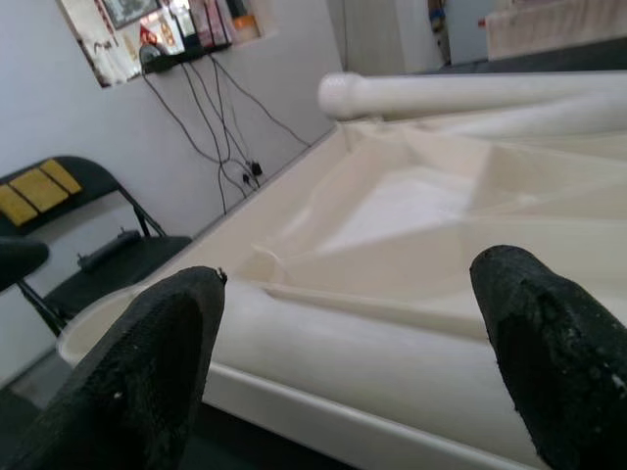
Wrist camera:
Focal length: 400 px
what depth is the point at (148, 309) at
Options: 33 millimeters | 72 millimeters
72 millimeters
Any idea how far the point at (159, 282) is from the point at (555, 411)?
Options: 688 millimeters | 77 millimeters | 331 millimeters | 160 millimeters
77 millimeters
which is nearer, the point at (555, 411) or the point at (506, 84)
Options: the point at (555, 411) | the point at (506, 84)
the point at (555, 411)
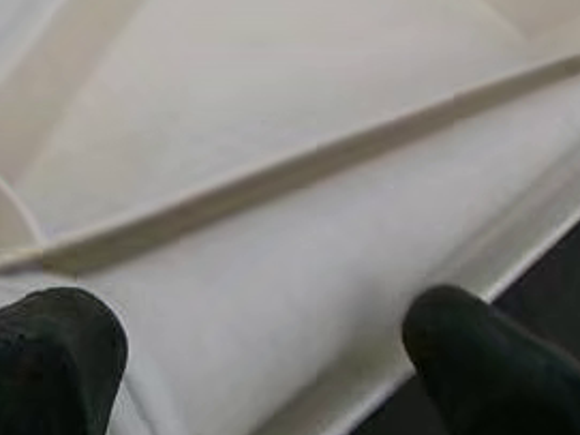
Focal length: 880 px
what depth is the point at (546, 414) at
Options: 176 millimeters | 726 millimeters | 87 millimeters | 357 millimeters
176 millimeters
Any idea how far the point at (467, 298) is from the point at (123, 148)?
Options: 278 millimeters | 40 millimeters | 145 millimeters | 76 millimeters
76 millimeters
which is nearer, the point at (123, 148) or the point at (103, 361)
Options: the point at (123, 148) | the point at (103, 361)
the point at (103, 361)
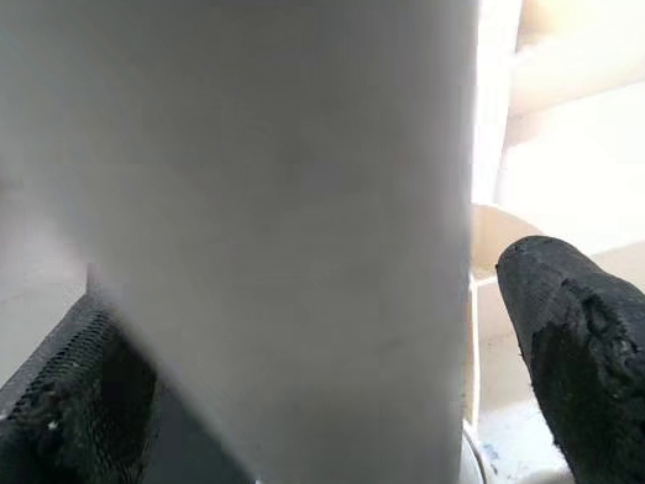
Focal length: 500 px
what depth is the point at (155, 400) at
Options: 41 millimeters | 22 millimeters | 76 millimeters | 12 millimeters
76 millimeters
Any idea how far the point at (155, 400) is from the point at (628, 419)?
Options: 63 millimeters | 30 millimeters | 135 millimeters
63 millimeters
